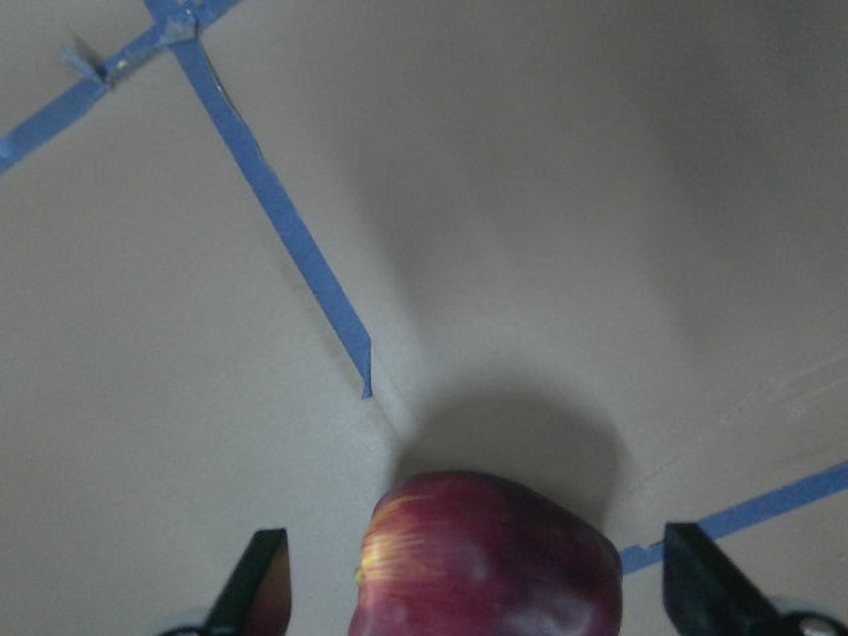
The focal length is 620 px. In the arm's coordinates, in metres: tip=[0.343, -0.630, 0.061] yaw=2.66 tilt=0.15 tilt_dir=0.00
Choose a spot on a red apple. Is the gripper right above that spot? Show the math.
Red apple: at (469, 555)
Where the gripper would land: (478, 479)
Gap right in the picture ~ -0.001 m
Gap up in the picture ~ -0.009 m
Picture right, in the arm's axes = (cos(yaw), sin(yaw)) = (cos(2.66), sin(2.66)) = (-0.886, 0.463)
Picture up, in the arm's axes = (-sin(yaw), cos(yaw)) = (-0.463, -0.886)
Move = gap right * picture right + gap up * picture up = -0.001 * (-0.886, 0.463) + (-0.009) * (-0.463, -0.886) = (0.005, 0.008) m
Target = tip + move = (0.343, -0.630) + (0.005, 0.008) = (0.348, -0.622) m
Distance to move = sqrt(0.005**2 + 0.008**2) = 0.009 m
Lined up (within 0.02 m)? 0.009 < 0.02, so yes
